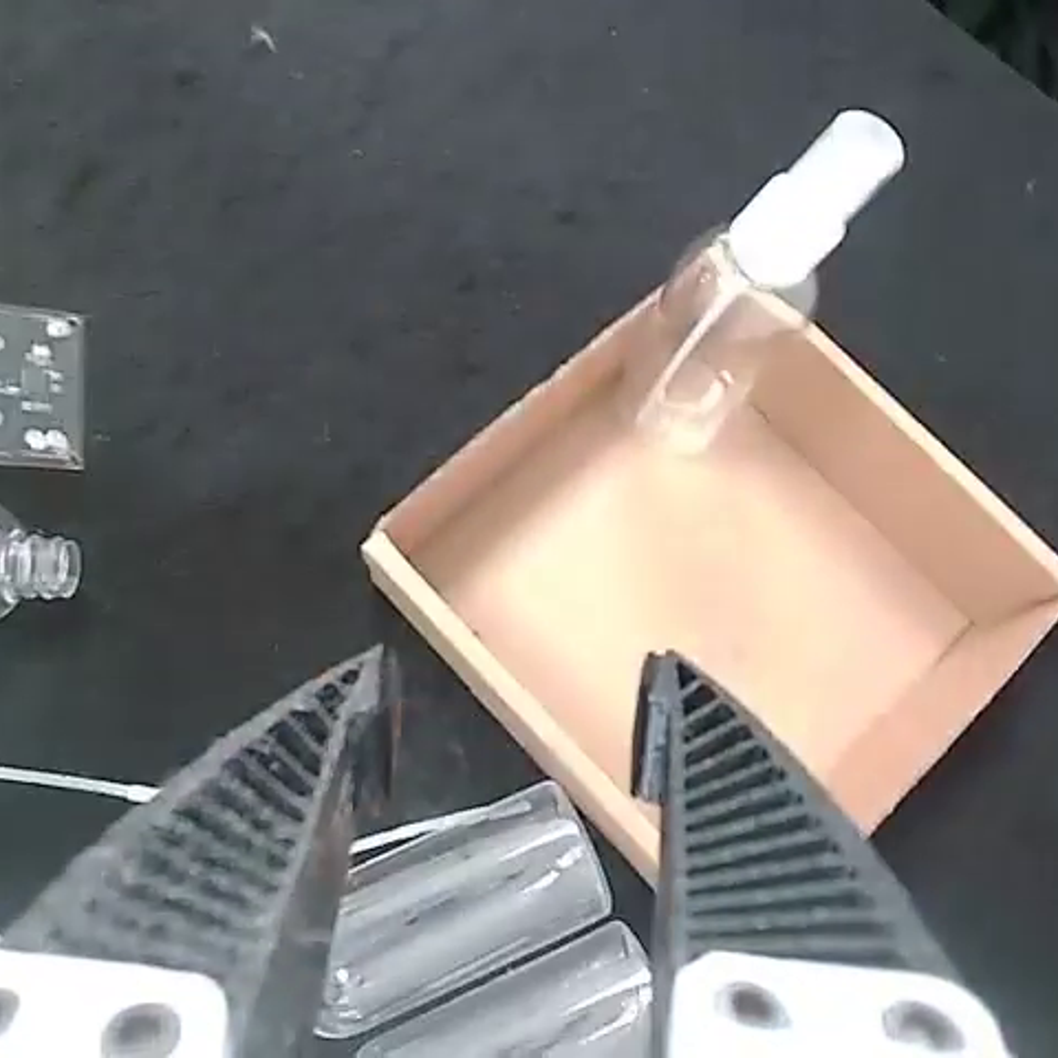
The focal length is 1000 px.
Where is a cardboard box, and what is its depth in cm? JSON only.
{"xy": [825, 560], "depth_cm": 33.9}
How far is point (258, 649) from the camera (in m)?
0.33
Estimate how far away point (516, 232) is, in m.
0.36
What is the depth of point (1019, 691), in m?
0.33
